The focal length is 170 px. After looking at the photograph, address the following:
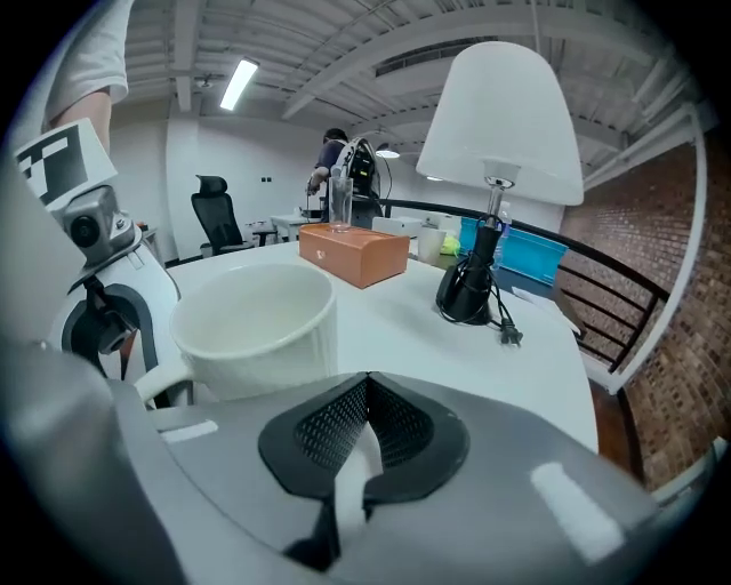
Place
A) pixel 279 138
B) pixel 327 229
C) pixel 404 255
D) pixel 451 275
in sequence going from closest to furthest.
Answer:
pixel 451 275 < pixel 404 255 < pixel 327 229 < pixel 279 138

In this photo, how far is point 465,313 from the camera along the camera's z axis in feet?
0.759

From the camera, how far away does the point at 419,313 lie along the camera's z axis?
24.8cm

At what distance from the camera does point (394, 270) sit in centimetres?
35.5

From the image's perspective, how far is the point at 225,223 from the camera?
1.155m

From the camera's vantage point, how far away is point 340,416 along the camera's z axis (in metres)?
0.076

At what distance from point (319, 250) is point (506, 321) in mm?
364

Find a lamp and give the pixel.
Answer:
(503, 109)

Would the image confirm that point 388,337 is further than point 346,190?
No

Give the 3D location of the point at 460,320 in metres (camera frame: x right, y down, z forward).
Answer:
(0.134, 0.046, 0.227)

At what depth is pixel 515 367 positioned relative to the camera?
0.511 feet

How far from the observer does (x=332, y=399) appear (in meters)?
0.073

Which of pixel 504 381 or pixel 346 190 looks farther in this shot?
pixel 346 190

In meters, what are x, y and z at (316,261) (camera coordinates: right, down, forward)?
(-0.114, -0.062, 0.381)

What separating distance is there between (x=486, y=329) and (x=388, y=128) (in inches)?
195.07

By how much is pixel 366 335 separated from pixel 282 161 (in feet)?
13.878

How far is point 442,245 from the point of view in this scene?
1.503 ft

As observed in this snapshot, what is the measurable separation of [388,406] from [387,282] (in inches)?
10.40
